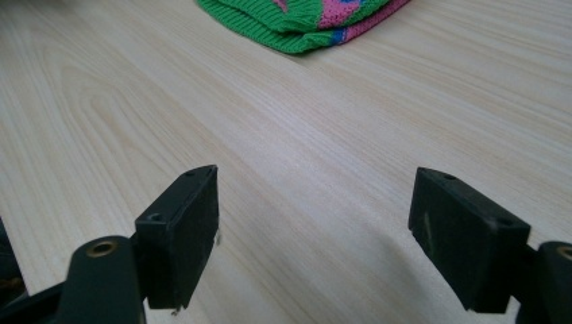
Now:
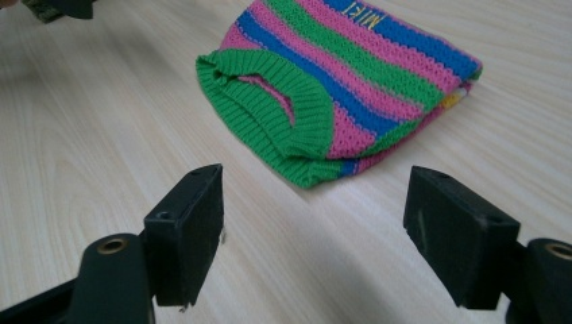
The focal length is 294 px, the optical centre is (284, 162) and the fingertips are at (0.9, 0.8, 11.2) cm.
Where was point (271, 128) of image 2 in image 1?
[267, 18]
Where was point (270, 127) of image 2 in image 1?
[265, 17]
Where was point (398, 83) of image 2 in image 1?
out of view
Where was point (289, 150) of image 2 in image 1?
[284, 24]
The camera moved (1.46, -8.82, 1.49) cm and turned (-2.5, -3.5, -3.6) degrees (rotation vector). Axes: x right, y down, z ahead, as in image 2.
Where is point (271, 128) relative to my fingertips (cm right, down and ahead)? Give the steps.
Same point in image 1: (267, 18)
Lens distortion: small
Corrected for the turn = (267, 18) rotated by (2.5, 3.5, 3.6) degrees = (294, 2)
Disparity in y = 2 − 128 = -126 px
Pixels from centre = 2 − 162 = -160 px
Depth = (focal length × move down − pixels from centre × move ahead) / disparity = (294 × (-8.82) − (-160) × 1.49) / (-126) = (-2593.08 − (-238.4)) / (-126) = -2354.68 / (-126) = 18.7 cm
Right of the camera = (x − centre x) × depth / focal length = (271 − 284) × 18.7 / 294 = -0.8 cm
Down from the camera = (y − centre y) × depth / focal length = (128 − 162) × 18.7 / 294 = -2.2 cm
Offset = (right, down, depth) − fingertips = (-0.8, -2.2, 18.7) − (0.9, 0.8, 11.2) = (-1.7, -3.0, 7.5) cm
Is that point where the fingertips would close? no
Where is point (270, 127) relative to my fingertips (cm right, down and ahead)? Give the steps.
Same point in image 1: (265, 17)
Lens distortion: small
Corrected for the turn = (265, 17) rotated by (2.5, 3.5, 3.6) degrees = (292, 1)
Disparity in y = 1 − 127 = -126 px
Pixels from centre = 1 − 162 = -161 px
Depth = (focal length × move down − pixels from centre × move ahead) / disparity = (294 × (-8.82) − (-161) × 1.49) / (-126) = (-2593.08 − (-239.89)) / (-126) = -2353.19 / (-126) = 18.7 cm
Right of the camera = (x − centre x) × depth / focal length = (270 − 284) × 18.7 / 294 = -0.9 cm
Down from the camera = (y − centre y) × depth / focal length = (127 − 162) × 18.7 / 294 = -2.2 cm
Offset = (right, down, depth) − fingertips = (-0.9, -2.2, 18.7) − (0.9, 0.8, 11.2) = (-1.8, -3.0, 7.5) cm
Is that point where the fingertips would close? no
